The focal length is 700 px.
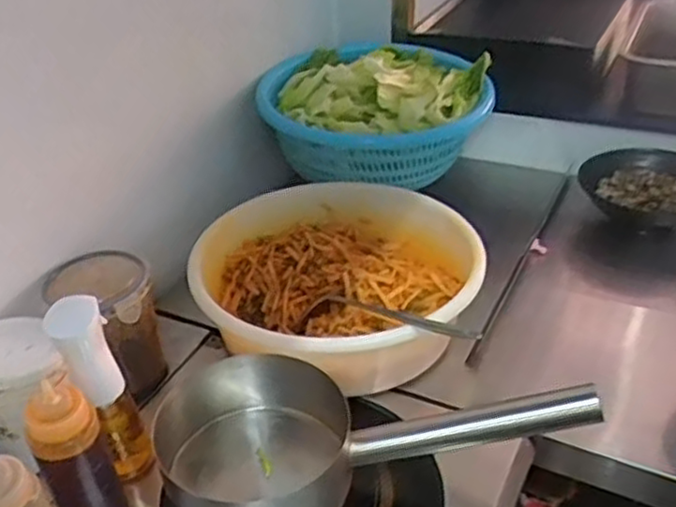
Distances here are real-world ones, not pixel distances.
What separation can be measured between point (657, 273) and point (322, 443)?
25.43 inches

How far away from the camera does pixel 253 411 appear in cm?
82.2

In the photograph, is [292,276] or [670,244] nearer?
[292,276]

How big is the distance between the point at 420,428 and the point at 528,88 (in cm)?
82.6

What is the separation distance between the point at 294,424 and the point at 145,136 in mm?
928

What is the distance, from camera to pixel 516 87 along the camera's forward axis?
1335 millimetres

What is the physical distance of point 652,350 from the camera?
0.93 meters

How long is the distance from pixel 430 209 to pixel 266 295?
260 mm

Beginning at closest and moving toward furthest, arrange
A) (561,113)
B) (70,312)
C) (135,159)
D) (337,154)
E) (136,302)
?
(70,312) < (136,302) < (337,154) < (561,113) < (135,159)

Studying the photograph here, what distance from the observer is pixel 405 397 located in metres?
0.85

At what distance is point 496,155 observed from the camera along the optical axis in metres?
1.41

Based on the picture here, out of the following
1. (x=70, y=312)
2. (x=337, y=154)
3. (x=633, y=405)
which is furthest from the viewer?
(x=337, y=154)

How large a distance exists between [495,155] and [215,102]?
0.56 meters

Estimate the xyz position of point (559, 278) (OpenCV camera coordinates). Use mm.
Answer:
(330, 40, 1097)

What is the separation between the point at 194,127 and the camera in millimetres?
1468

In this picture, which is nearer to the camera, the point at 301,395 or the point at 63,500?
the point at 63,500

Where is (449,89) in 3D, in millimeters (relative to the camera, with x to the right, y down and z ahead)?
(169, -252, 1130)

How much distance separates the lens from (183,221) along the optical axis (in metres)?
1.61

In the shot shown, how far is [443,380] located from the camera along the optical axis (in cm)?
90.2

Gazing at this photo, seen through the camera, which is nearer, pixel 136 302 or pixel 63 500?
pixel 63 500

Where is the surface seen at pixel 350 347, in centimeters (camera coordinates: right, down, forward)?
(1.2, 10.3, 77.0)

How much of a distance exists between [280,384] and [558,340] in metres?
0.38

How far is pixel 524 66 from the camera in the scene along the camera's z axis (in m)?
1.28
